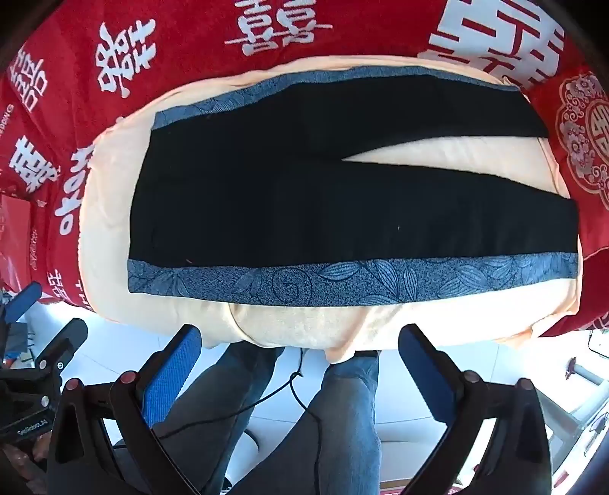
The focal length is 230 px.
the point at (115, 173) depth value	37.9 cm
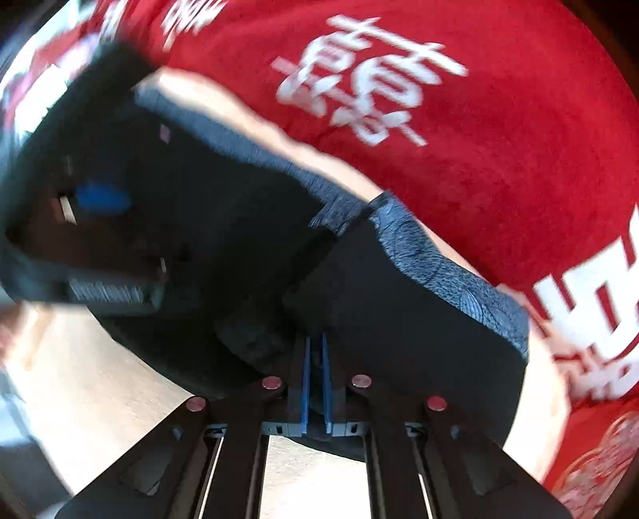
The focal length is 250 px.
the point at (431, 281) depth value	16.5 cm
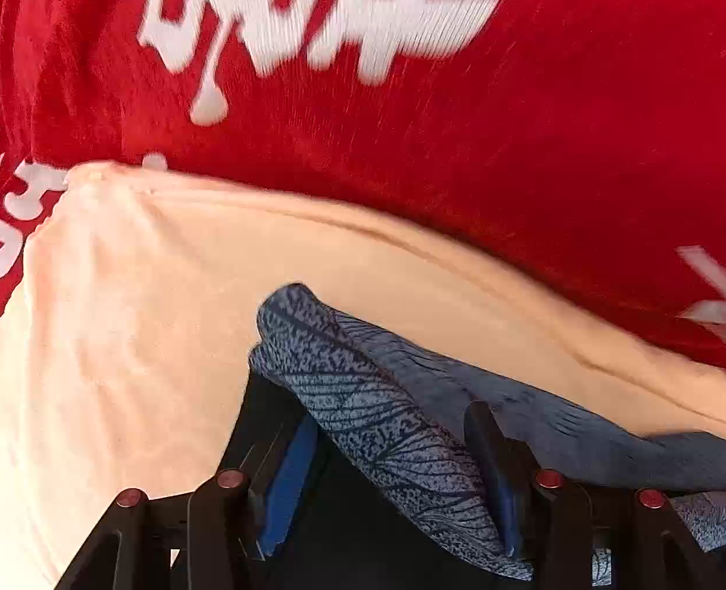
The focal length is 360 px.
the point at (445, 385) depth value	16.5 cm
